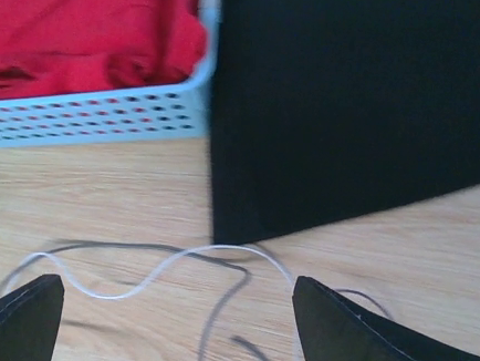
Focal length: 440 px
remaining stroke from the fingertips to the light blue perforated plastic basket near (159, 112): 19.4 centimetres
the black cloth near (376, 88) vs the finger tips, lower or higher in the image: higher
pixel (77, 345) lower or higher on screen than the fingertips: lower
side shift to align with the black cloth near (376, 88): right by 14.1 centimetres
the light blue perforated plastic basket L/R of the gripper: left
